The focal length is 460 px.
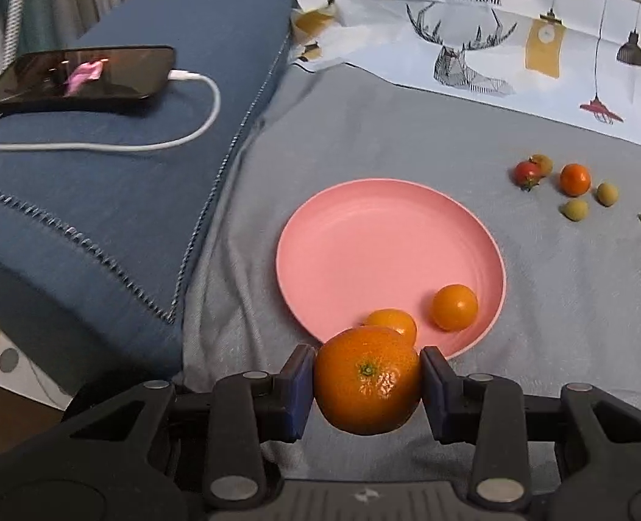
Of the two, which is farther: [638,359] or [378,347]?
[638,359]

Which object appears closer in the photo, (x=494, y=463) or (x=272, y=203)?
(x=494, y=463)

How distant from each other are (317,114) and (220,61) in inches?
6.23

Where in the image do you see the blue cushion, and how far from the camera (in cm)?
(96, 205), 26.5 cm

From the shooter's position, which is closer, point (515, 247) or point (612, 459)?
point (612, 459)

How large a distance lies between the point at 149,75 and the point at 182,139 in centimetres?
6.5

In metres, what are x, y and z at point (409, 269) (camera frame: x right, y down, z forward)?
(0.080, 0.008, 0.406)

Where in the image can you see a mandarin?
[368, 380]

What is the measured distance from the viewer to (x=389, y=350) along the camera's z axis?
0.441 feet

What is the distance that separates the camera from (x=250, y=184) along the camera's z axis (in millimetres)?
434

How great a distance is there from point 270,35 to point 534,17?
437 millimetres

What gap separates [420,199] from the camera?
0.440m

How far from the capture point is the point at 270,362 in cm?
34.0

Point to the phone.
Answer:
(84, 79)

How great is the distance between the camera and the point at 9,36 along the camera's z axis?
1.789ft

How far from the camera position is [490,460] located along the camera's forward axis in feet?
0.218

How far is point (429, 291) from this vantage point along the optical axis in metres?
0.391

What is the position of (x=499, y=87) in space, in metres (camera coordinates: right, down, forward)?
(0.267, -0.263, 0.612)

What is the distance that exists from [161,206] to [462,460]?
29.3cm

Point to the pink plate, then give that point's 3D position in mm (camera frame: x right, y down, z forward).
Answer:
(357, 247), at (34, -12, 418)

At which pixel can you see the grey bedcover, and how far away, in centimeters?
(595, 278), 40.5 centimeters

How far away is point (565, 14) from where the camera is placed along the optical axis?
59.5cm
